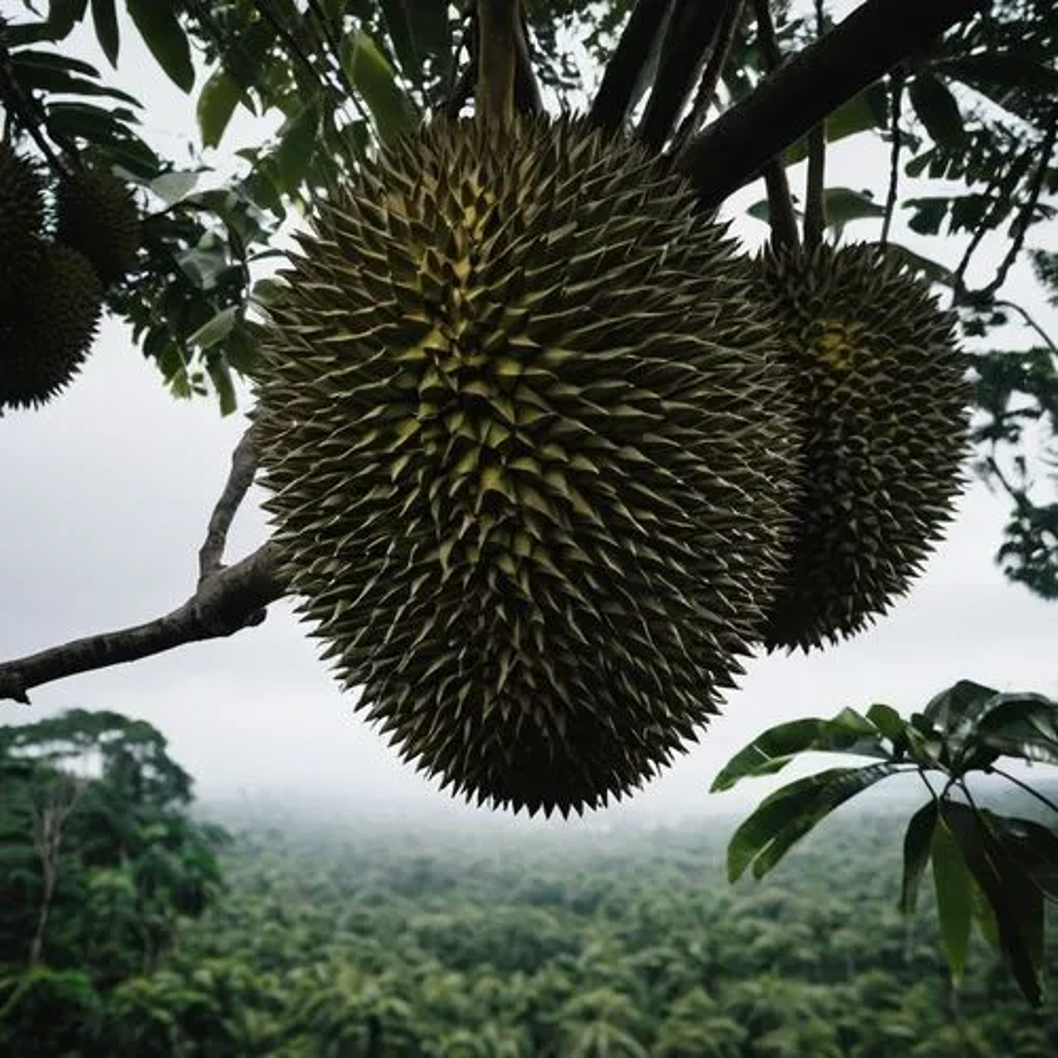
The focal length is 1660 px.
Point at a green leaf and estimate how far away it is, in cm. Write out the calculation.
Pixel: (1004, 896)
Edges: (963, 805), (1042, 999)
Size in pixels = sqrt((1042 - 963)^2 + (999 - 805)^2) = 209 px
Real size ≈ 10.1 cm
Depth = focal length * real size / size in pixels = 1660 * 10.1 / 209 = 80.2 cm
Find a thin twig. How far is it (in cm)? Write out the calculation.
Pixel: (894, 151)
Edges: (883, 248), (900, 66)
Size in pixels = sqrt((900 - 883)^2 + (248 - 66)^2) = 183 px
Real size ≈ 10.8 cm
Depth = focal length * real size / size in pixels = 1660 * 10.8 / 183 = 98.0 cm
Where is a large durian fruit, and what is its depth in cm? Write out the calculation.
Pixel: (523, 455)
Edges: (485, 125), (568, 805)
Size in pixels = sqrt((568 - 485)^2 + (805 - 125)^2) = 685 px
Real size ≈ 30.5 cm
Depth = focal length * real size / size in pixels = 1660 * 30.5 / 685 = 73.9 cm
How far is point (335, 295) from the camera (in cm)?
76.3
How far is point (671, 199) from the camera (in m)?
0.747
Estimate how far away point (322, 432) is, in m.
0.761
